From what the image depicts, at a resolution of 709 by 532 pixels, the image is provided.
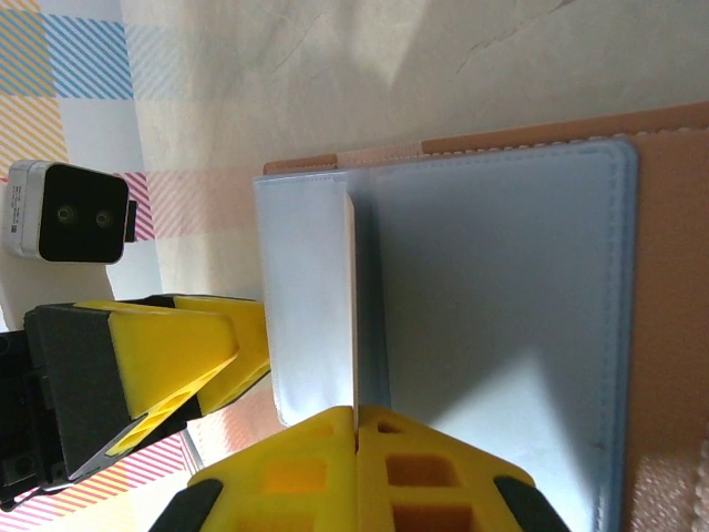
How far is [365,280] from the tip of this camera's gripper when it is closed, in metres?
0.039

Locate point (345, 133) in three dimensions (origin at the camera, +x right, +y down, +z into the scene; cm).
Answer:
(-0.1, -4.0, 13.1)

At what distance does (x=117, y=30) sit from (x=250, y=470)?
601 millimetres

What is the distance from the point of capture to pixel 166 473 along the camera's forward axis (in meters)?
0.627

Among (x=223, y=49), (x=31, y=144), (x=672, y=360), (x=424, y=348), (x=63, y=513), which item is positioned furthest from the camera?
(x=63, y=513)

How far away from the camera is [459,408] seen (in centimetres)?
10.3

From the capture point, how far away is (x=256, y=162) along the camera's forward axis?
0.642 ft

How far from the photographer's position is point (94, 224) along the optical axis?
7.79 inches

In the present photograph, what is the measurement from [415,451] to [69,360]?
0.414 feet

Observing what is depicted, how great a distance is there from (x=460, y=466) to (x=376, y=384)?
5.7 cm

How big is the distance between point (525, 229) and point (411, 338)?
0.146ft

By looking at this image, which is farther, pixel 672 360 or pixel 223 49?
pixel 223 49

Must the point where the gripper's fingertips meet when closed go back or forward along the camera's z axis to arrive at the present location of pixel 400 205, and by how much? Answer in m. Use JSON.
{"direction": "forward", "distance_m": 0.018}

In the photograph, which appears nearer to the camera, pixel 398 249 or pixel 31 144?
pixel 398 249

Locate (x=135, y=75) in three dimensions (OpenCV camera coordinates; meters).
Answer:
(-0.217, -0.195, 0.438)

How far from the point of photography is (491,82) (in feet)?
0.278

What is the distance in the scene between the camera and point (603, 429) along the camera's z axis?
75 mm

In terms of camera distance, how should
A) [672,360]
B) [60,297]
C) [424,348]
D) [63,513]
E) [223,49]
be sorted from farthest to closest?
[63,513] > [223,49] > [60,297] > [424,348] > [672,360]

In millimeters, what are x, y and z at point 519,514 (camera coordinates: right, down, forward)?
(21, 31, 54)

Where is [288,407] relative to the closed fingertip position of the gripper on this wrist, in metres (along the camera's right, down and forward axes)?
(-0.025, 0.019, 0.076)

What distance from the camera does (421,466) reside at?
2.81 inches

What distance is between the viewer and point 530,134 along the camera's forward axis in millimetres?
79

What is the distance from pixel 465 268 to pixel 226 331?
0.297 ft

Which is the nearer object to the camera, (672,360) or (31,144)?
(672,360)

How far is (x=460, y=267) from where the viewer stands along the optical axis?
0.097 meters

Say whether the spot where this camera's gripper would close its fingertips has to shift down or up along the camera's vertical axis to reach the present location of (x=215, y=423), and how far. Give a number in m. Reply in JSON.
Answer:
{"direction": "down", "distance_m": 0.097}
